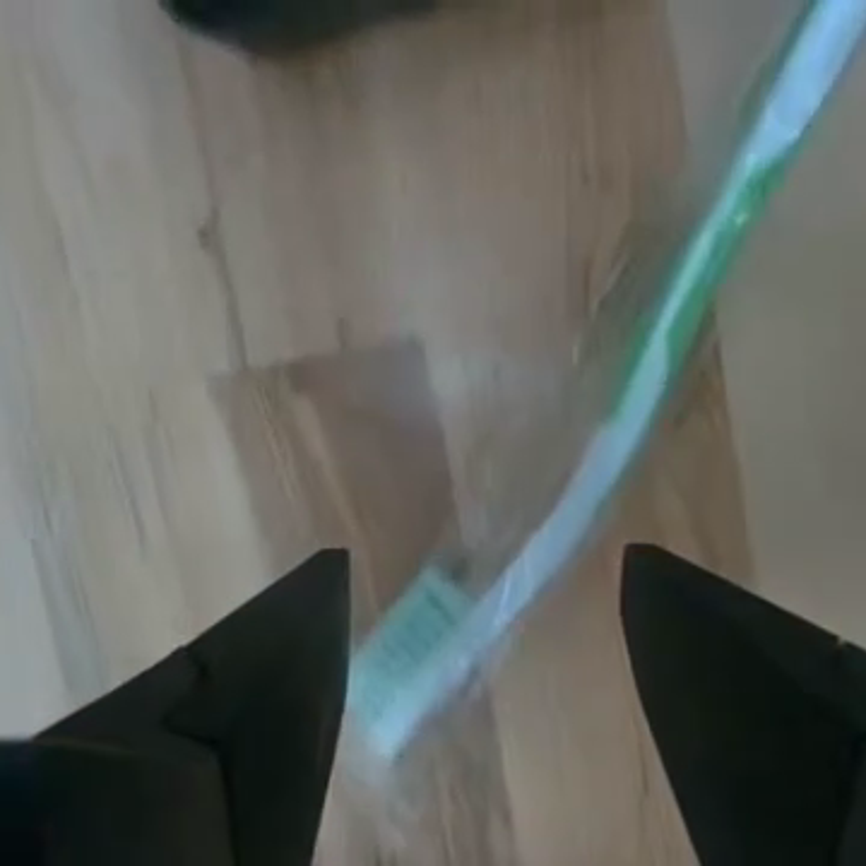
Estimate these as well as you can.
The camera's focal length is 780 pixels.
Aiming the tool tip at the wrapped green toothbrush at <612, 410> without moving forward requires two centimetres right and two centimetres up.
